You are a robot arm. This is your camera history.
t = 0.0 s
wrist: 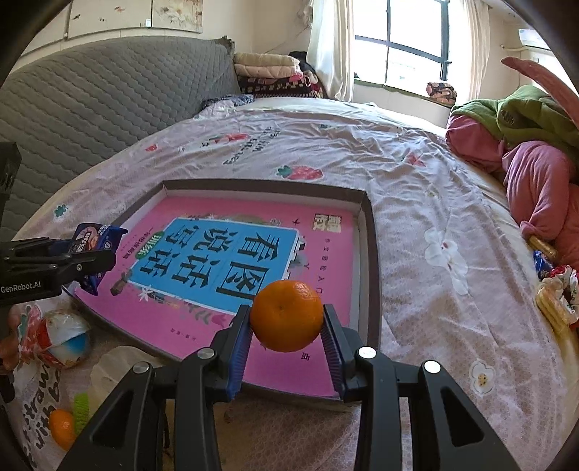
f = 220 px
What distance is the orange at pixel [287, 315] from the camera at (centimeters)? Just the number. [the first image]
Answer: 9.8
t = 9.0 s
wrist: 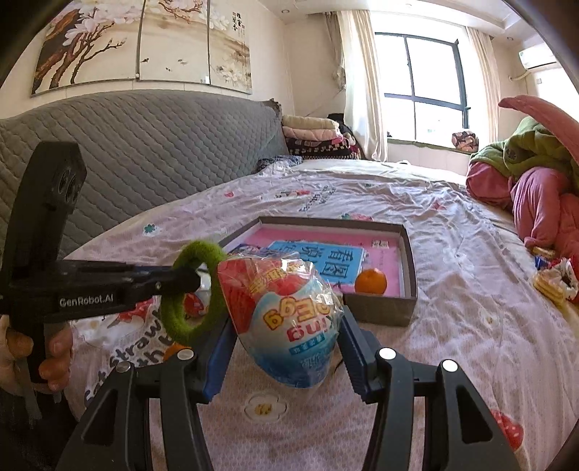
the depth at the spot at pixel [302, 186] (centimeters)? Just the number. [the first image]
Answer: 26.4
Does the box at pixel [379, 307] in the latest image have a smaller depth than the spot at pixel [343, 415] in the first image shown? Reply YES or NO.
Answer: NO
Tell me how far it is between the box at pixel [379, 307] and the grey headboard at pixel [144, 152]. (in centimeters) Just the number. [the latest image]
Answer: 93.7
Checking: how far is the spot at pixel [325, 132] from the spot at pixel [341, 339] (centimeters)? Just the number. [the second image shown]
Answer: 200.0
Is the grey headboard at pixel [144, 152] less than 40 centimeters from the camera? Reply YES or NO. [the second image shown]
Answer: NO
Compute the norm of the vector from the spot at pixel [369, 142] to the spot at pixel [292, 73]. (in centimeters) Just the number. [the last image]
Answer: 143.1
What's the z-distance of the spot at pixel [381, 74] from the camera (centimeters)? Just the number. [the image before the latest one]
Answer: 213.0
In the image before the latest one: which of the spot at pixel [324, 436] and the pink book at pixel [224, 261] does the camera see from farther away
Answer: pink book at pixel [224, 261]
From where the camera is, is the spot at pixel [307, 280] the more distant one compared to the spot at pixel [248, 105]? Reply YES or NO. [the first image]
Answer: NO
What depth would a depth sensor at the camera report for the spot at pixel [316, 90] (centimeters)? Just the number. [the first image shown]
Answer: 166.8
